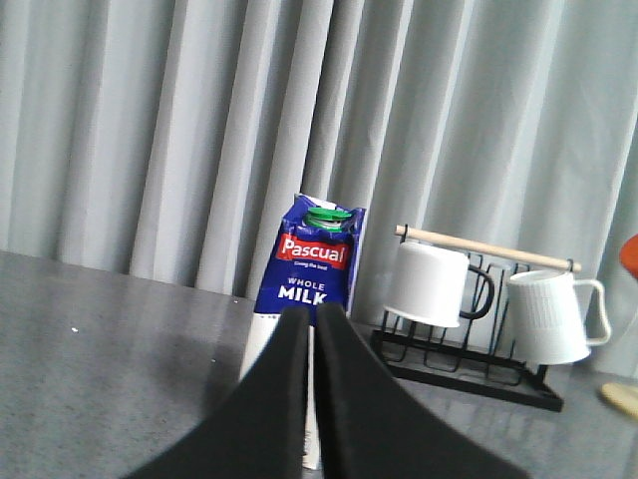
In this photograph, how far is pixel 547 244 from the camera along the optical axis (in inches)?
30.92

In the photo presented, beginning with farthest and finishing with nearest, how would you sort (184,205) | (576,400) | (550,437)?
(184,205) > (576,400) > (550,437)

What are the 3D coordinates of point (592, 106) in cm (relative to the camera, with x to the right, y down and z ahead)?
(41.7, -16.9, 75.3)

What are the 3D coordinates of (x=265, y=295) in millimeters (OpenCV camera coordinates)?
(-42, 60, 377)

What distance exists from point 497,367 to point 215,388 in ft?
1.355

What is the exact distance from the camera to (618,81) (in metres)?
0.736

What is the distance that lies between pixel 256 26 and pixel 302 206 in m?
0.445

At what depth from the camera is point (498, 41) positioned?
761 mm

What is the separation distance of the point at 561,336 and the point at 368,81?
455mm

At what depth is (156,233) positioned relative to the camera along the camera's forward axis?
776mm

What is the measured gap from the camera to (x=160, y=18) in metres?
0.764

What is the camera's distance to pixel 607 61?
2.443 feet

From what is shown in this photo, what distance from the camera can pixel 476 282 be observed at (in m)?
0.636

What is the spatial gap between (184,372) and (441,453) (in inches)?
18.65

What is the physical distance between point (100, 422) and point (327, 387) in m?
0.366

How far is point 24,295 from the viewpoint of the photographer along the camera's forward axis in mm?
608

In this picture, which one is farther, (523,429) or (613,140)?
(613,140)

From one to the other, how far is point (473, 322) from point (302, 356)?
697mm

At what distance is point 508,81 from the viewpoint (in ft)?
2.465

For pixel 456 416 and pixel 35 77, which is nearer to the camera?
pixel 456 416

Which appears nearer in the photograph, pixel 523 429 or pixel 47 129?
pixel 523 429

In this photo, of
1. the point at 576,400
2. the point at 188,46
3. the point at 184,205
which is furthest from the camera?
the point at 184,205

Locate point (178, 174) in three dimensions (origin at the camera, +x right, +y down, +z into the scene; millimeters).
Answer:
(-223, -68, 776)
